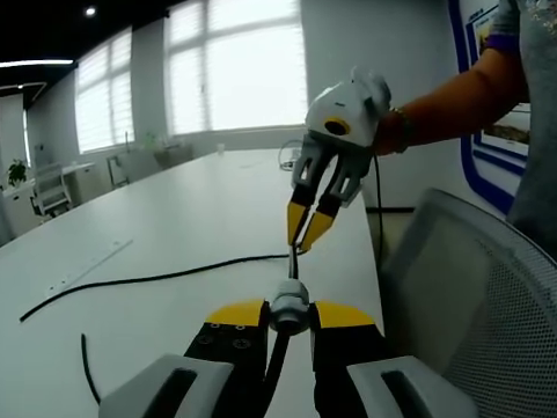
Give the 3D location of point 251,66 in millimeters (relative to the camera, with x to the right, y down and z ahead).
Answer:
(-312, -1581, 2397)

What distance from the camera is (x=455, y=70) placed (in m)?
1.717

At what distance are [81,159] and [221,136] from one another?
11.365 ft

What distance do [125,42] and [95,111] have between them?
1401mm

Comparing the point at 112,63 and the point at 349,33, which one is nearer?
the point at 349,33

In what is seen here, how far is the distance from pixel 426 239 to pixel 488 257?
0.120 m

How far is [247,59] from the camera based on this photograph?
2381 millimetres

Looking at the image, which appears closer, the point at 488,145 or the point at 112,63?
the point at 488,145

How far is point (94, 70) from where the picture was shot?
3057 mm

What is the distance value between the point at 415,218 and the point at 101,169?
4.131 m

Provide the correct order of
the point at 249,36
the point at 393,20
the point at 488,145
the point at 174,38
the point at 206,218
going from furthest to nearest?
the point at 174,38 → the point at 249,36 → the point at 393,20 → the point at 488,145 → the point at 206,218

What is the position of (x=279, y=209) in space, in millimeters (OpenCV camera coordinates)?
(3, 0, 736)

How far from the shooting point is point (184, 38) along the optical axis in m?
2.476

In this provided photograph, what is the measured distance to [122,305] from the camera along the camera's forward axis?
1.109 feet

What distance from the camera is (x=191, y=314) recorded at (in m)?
0.334

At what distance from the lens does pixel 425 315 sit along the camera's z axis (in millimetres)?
256

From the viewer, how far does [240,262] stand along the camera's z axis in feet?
1.554

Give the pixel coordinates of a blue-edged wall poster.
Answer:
(483, 27)
